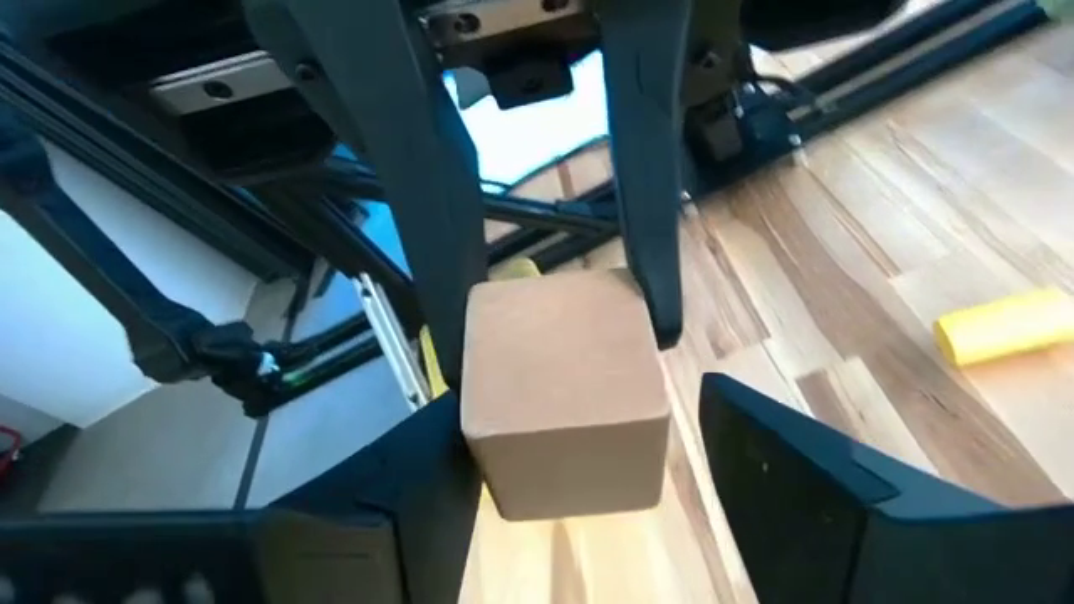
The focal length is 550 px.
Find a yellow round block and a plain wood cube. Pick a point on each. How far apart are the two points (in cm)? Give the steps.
Yellow round block: pixel (1019, 324), depth ≈ 31.8 cm
Plain wood cube: pixel (564, 400), depth ≈ 8.6 cm
Offset across the image ≈ 27.5 cm
Depth offset = 31.8 − 8.6 = 23.2 cm
Distance = √(offset across the image² + depth offset²) = √(27.5² + 23.2²) = 36.0 cm
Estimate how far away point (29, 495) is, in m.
2.993
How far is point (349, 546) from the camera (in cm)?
5.0
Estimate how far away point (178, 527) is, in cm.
3.6
